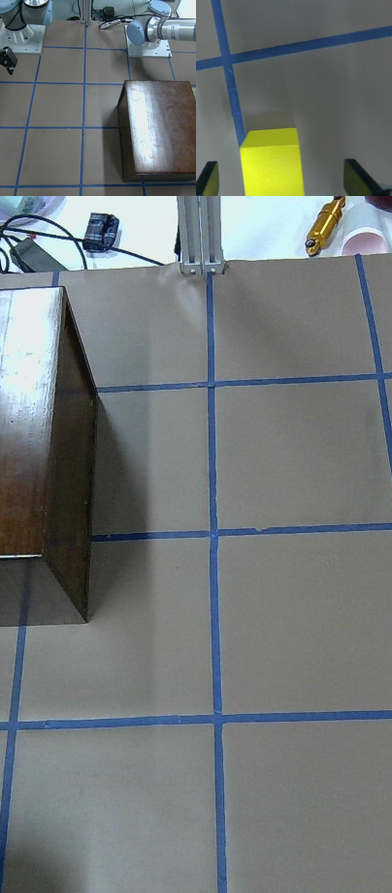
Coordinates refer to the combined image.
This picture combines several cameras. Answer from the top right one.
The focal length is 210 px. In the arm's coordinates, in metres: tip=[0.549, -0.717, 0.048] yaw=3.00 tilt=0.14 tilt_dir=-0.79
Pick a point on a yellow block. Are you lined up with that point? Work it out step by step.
Yellow block: pixel (271, 165)
Spot straight below the gripper: (280, 163)
Offset right in the picture ≈ -0.007 m
Offset up in the picture ≈ -0.002 m
Picture right, in the arm's axes = (cos(yaw), sin(yaw)) = (cos(3.00), sin(3.00)) = (-0.990, 0.141)
Picture up, in the arm's axes = (-sin(yaw), cos(yaw)) = (-0.141, -0.990)
Move = offset right · picture right + offset up · picture up = -0.007 · (-0.990, 0.141) + (-0.002) · (-0.141, -0.990) = (0.007, 0.001) m
New position = tip + move = (0.549, -0.717) + (0.007, 0.001) = (0.556, -0.716) m
Length of the move = √(0.007² + 0.001²) = 0.007 m
Lined up (within 0.02 m)? 0.007 < 0.02, so yes
